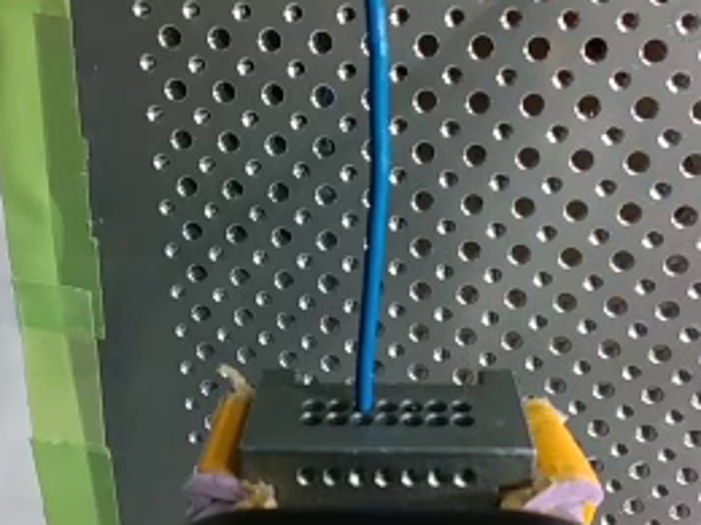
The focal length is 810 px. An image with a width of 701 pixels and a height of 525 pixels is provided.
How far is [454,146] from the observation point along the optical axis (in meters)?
0.315

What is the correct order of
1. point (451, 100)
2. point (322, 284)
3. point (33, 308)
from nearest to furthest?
point (451, 100) → point (322, 284) → point (33, 308)

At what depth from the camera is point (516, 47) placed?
0.297 meters

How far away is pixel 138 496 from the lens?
0.424m

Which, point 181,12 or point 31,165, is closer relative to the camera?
point 181,12

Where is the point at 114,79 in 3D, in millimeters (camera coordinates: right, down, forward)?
(-94, -73, 334)

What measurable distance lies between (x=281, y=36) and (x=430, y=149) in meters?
0.071

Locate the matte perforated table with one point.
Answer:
(678, 292)

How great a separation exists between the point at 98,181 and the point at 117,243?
2.9cm

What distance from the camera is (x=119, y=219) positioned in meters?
0.360

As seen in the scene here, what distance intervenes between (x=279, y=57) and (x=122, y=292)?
13.3 centimetres

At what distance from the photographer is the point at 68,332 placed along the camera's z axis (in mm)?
390

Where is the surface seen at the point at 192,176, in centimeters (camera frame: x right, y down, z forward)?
(-6.6, -3.6, 34.4)

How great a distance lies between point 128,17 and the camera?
323 mm

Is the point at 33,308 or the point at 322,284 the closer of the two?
the point at 322,284

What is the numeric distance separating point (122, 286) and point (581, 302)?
0.666 feet

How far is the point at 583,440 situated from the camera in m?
0.355

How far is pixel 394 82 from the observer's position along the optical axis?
0.311 meters
